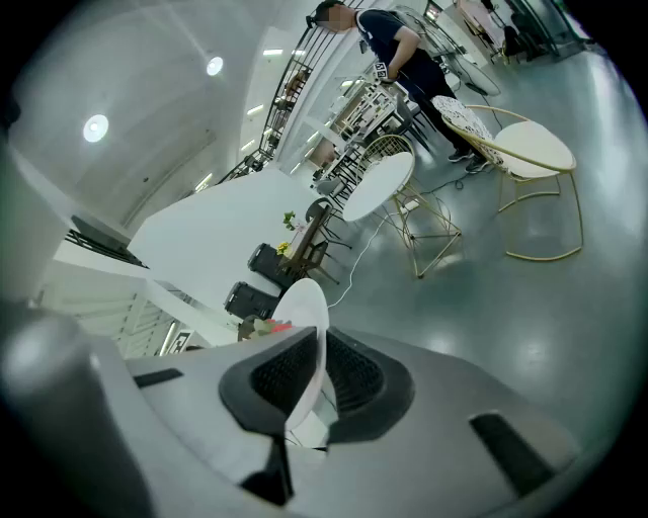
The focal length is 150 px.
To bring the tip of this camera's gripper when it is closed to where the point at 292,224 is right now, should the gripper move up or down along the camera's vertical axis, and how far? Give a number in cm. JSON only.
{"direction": "up", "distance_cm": 42.8}

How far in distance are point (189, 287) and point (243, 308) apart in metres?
1.350

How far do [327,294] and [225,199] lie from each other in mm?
3191

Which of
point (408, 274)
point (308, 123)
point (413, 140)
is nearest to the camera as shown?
point (408, 274)

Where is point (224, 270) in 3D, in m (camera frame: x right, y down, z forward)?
(-2.002, 0.307, 2.788)

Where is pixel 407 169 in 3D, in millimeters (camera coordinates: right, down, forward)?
(351, -360, 546)

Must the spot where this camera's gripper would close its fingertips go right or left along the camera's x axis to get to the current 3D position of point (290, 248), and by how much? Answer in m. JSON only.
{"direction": "left", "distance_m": 0.373}

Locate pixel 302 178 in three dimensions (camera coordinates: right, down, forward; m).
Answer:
(-0.985, -3.595, 6.697)

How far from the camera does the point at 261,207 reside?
3.461m

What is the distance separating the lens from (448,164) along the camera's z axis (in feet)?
3.925

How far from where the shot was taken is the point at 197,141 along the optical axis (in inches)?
166.07

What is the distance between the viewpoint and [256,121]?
16.770 feet

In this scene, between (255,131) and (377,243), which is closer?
(377,243)

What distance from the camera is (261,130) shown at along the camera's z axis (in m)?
5.480

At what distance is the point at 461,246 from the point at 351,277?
42.60 inches

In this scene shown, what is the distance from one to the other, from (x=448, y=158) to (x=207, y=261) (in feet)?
13.627

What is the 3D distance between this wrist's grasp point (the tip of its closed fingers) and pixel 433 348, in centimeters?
90.8

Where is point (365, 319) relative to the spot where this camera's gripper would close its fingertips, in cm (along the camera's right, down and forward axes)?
(34.7, 46.9, 107.4)

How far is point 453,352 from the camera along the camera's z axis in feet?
1.771

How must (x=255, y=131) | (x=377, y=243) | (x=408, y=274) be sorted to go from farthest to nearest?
(x=255, y=131), (x=377, y=243), (x=408, y=274)

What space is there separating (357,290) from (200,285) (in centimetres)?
296.9

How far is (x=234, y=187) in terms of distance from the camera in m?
3.287

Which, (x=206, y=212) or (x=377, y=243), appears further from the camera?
(x=206, y=212)

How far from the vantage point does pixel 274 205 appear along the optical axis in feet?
11.919

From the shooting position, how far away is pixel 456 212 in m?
0.924

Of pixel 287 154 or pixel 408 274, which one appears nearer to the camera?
pixel 408 274

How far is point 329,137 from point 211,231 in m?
4.405
